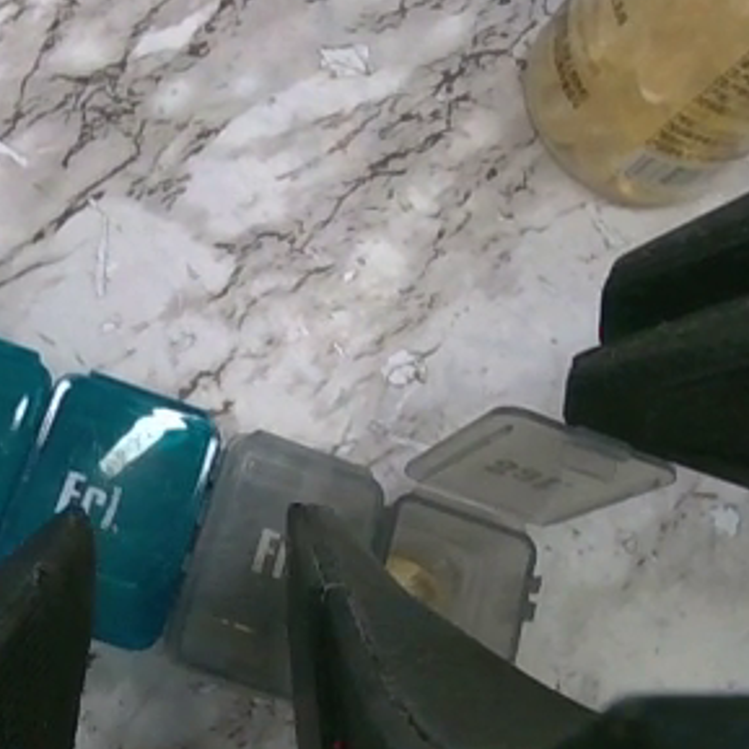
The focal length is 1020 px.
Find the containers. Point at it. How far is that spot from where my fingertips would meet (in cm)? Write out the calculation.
Where the fingertips would meet: pixel (190, 528), depth ~ 14.9 cm
Containers: pixel (128, 488), depth ~ 15.7 cm
Forward = object depth - fingertip depth = 15.7 - 14.9 = 0.8 cm
Right of the fingertips ~ -1.0 cm
Down from the fingertips ~ -0.5 cm
Straight-line distance = sqrt(forward**2 + right**2 + down**2) = sqrt(0.8**2 + (-1.0)**2 + (-0.5)**2) = 1.4 cm
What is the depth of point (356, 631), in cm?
9.5
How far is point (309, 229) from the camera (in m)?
0.20
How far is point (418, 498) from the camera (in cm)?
16.7
